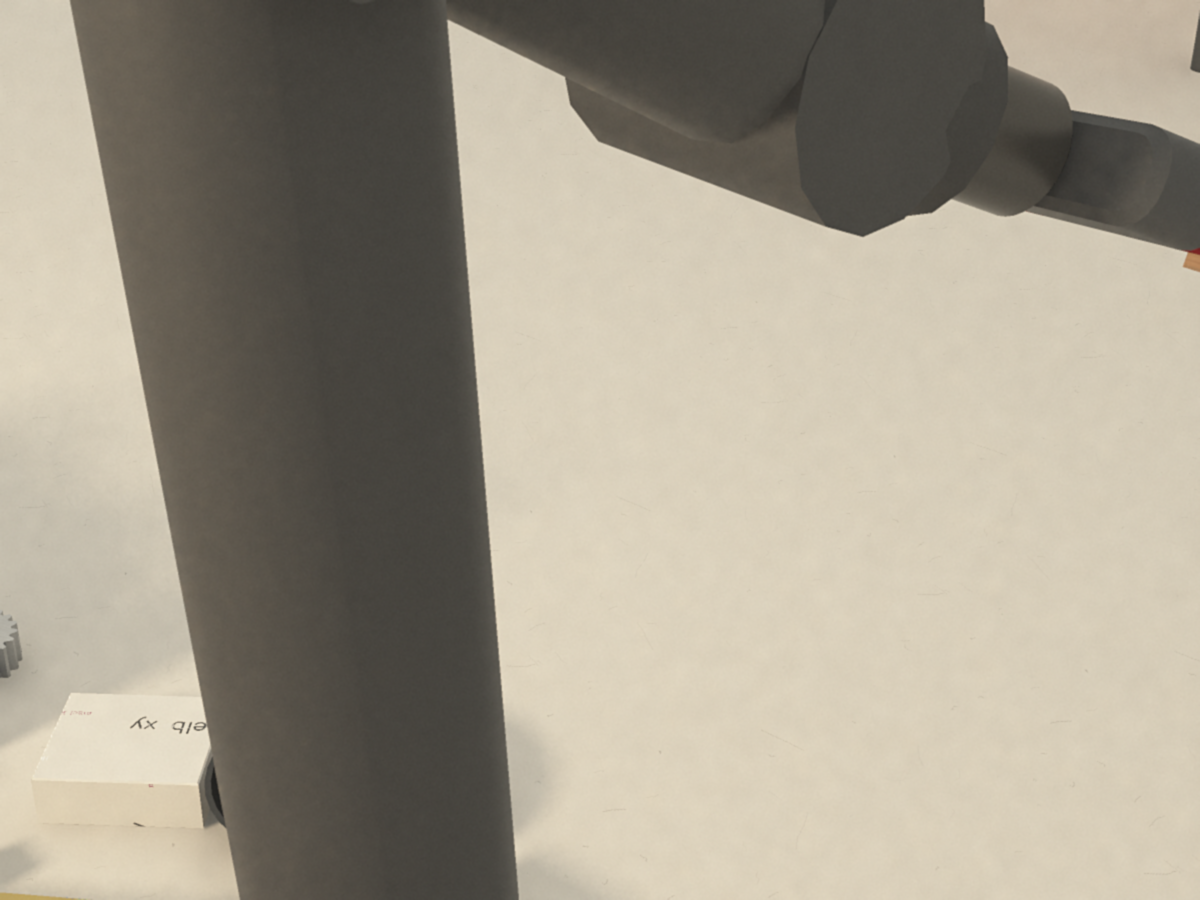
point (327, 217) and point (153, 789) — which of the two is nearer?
point (327, 217)

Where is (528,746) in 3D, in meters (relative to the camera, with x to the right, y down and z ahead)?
(-0.037, 0.153, 0.987)

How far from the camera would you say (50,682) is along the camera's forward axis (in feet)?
3.38

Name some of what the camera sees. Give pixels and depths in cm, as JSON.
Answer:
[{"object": "box", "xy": [125, 763], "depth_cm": 92.8}]

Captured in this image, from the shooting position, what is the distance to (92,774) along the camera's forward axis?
0.92 m

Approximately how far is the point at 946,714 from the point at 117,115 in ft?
2.43

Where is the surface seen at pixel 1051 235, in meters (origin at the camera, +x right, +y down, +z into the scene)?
(0.373, -0.177, 1.578)

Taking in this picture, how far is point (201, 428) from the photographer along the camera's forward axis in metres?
0.39

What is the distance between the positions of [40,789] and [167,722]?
7.0 centimetres

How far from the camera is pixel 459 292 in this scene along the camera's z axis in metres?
0.40

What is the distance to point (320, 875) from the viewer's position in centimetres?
44.7

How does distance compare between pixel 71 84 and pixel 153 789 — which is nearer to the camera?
pixel 153 789

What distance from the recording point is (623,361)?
53.95 inches

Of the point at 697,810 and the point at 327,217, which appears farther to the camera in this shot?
the point at 697,810

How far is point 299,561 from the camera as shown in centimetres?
39.9

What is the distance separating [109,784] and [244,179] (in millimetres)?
625

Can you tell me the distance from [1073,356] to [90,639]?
2.379ft

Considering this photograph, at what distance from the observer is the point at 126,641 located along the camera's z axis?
1.06 metres
